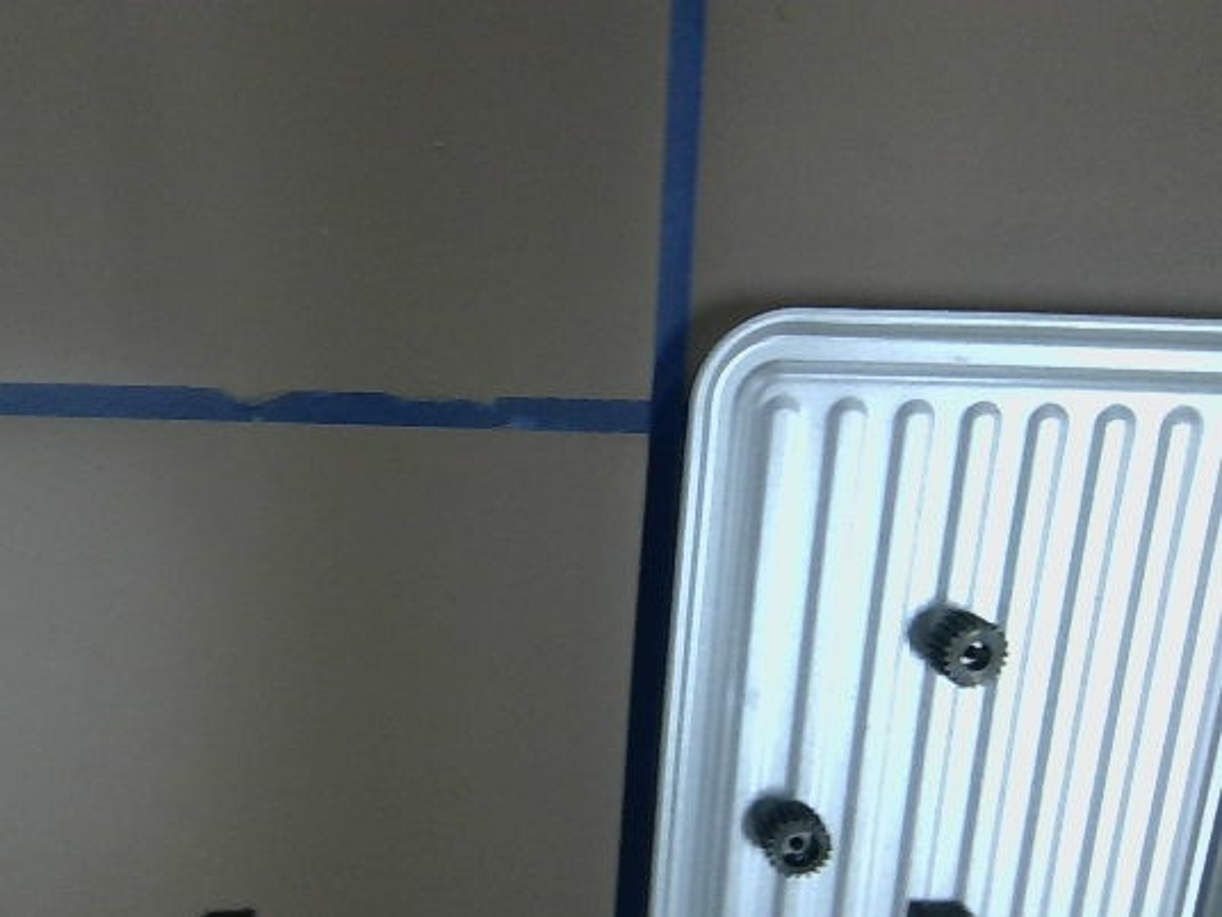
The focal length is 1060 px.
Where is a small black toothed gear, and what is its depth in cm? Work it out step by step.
Location: (965, 648)
Opposite edges: (950, 678), (980, 619)
Apparent span = √((980 - 950)² + (678 - 619)²) = 66 px
Real span ≈ 2.1 cm
Distance from the camera = focal length · real span / apparent span = 1060 · 2.1 / 66 = 33.7 cm
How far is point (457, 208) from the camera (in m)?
0.311
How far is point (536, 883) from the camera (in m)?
0.364
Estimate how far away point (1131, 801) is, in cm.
35.6
